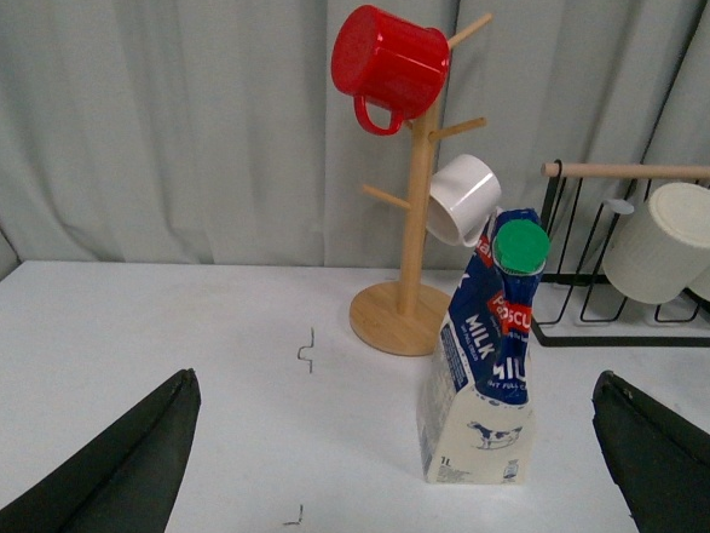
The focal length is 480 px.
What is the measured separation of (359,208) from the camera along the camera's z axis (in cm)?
57.0

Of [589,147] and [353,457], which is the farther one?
[589,147]

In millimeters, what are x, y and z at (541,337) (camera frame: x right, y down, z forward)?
(198, 75, 517)

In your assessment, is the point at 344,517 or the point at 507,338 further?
the point at 344,517

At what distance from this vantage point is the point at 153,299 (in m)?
0.56

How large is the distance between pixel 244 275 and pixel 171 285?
0.09m

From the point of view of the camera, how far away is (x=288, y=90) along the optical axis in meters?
0.49

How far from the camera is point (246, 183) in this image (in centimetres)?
54.7

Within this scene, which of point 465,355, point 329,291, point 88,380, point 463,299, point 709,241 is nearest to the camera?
point 465,355

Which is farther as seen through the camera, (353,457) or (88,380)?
(88,380)

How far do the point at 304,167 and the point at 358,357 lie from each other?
21.7cm

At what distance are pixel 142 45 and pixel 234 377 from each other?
1.101ft

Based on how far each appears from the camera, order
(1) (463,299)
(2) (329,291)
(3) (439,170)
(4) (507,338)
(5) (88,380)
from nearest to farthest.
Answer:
1. (4) (507,338)
2. (1) (463,299)
3. (5) (88,380)
4. (3) (439,170)
5. (2) (329,291)

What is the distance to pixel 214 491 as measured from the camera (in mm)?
355

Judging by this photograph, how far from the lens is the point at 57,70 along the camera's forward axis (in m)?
0.48

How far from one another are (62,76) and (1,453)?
360 millimetres

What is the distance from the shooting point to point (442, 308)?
54.3cm

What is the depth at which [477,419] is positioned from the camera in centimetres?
31.6

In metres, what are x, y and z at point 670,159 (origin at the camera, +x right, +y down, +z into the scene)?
(0.350, -0.119, 0.541)

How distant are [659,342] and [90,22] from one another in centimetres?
66.1

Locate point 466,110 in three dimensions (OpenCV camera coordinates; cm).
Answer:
(11.4, -16.0, 50.0)

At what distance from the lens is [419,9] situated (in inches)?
17.77
